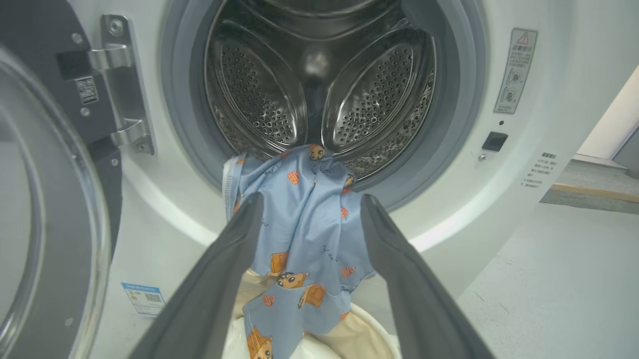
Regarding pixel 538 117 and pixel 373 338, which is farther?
pixel 373 338

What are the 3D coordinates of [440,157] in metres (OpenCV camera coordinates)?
(0.150, -0.019, 0.293)

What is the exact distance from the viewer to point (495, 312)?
0.642m

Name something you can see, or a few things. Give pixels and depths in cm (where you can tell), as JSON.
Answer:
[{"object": "perforated steel drum", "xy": [369, 89], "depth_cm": 59.6}, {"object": "metal hinge", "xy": [122, 89], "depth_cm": 23.8}, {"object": "blue sticker", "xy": [144, 297]}]

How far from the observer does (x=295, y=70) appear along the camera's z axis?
567 millimetres

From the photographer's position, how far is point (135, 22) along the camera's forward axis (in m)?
0.211

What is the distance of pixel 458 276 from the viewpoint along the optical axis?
41.0 cm

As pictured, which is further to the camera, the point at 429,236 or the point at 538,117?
the point at 429,236

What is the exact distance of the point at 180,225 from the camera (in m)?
0.336

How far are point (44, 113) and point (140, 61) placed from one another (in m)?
0.099

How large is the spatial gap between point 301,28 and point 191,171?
0.385m

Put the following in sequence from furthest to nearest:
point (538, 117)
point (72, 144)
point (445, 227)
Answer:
point (445, 227)
point (538, 117)
point (72, 144)

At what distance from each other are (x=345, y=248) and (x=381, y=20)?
47.0 centimetres

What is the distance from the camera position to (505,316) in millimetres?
635

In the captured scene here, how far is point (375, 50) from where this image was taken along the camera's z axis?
1.777 feet

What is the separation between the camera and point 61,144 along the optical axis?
16.9 cm

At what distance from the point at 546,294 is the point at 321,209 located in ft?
2.813

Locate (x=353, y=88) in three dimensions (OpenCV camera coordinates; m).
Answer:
(0.092, -0.208, 0.592)
